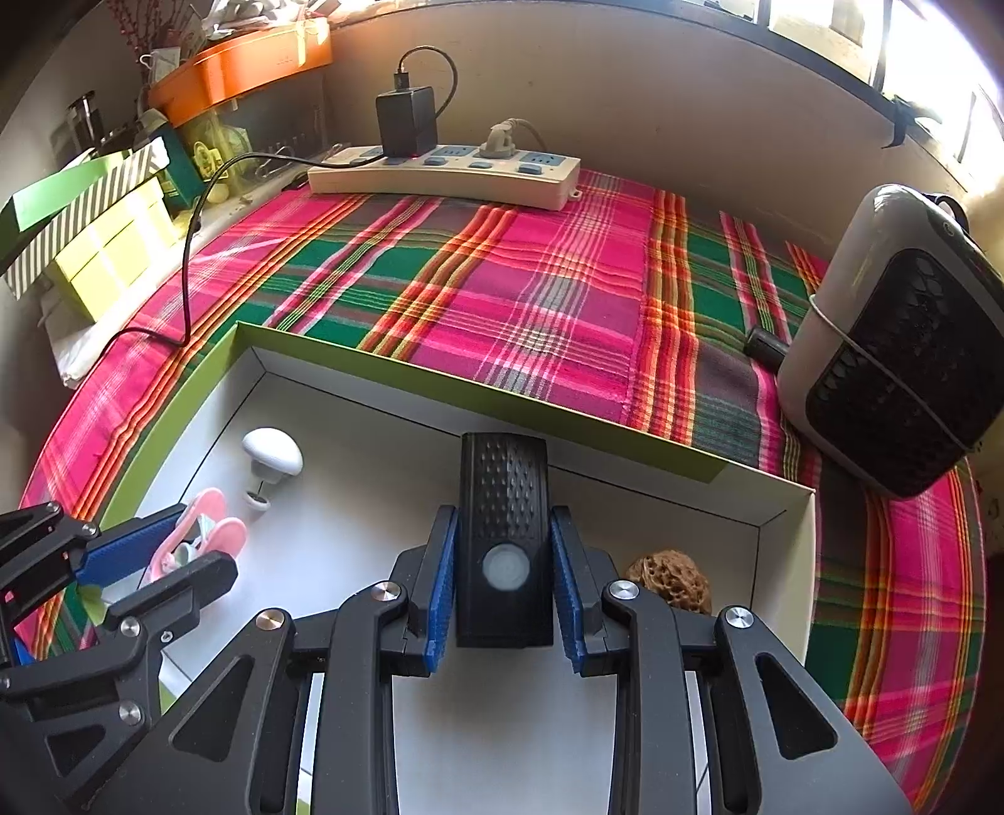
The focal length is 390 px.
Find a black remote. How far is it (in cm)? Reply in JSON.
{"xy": [504, 533], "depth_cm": 10.5}
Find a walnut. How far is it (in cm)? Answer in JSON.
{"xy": [671, 580], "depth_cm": 9.3}
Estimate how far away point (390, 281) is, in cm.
20.7
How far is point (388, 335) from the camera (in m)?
0.180
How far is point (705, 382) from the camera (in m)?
0.167
